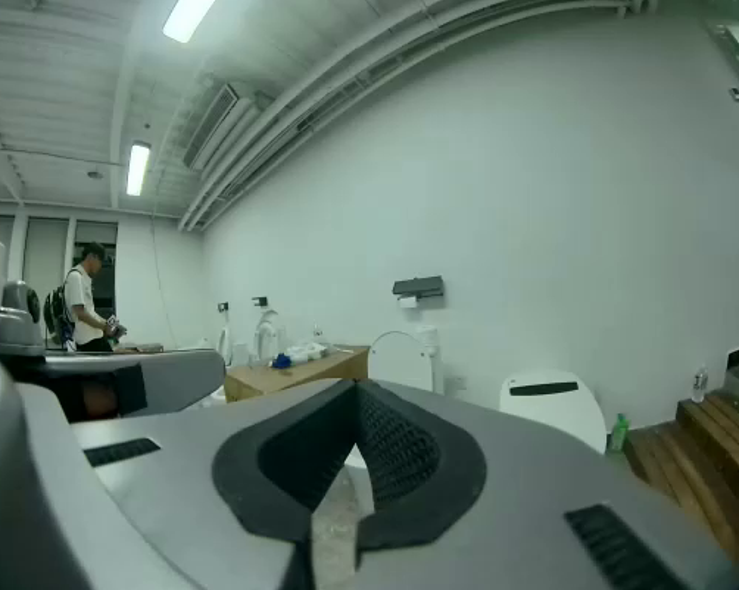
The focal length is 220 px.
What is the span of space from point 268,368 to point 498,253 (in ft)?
4.807

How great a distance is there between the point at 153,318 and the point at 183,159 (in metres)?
2.751

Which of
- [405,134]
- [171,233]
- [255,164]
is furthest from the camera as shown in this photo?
[171,233]

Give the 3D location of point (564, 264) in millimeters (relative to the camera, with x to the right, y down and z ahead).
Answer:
(959, -127, 898)

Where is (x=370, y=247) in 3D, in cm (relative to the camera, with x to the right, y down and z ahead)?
(0.6, -32.2, 149.7)

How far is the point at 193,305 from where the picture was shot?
11.173ft

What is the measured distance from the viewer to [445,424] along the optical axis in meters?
0.072

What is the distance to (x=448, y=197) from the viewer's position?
3.852ft

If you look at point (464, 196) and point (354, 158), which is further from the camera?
point (354, 158)

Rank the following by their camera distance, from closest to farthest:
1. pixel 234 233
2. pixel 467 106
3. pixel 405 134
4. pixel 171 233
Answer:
pixel 467 106, pixel 405 134, pixel 234 233, pixel 171 233

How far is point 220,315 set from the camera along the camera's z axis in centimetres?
320.9

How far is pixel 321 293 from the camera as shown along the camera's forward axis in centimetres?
180.0

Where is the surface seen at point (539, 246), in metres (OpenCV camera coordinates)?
(0.854, -0.223, 0.955)

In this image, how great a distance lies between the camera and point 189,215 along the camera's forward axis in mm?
2760

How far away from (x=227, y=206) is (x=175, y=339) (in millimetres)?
2509

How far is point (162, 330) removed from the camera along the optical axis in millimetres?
2980

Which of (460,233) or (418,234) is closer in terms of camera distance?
(460,233)

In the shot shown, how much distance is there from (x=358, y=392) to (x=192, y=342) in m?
4.600

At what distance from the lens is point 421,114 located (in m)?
1.172

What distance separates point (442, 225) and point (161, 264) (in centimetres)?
447.4

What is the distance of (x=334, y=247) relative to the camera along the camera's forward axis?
1.678 m

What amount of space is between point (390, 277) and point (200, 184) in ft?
10.607

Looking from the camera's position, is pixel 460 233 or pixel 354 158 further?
pixel 354 158
